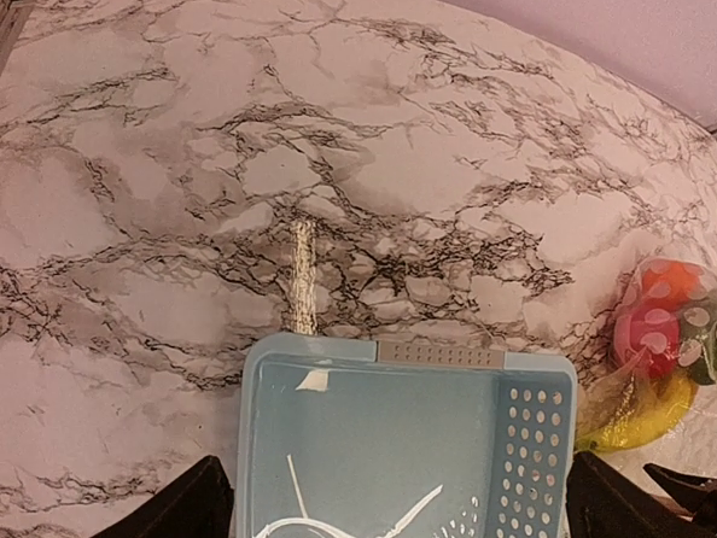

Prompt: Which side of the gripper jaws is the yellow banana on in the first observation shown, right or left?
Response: right

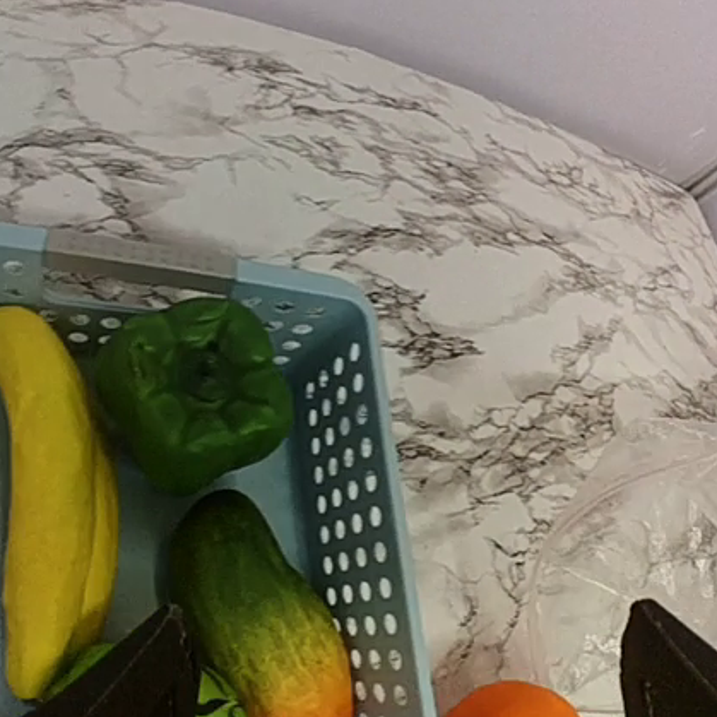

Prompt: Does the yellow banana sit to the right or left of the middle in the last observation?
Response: left

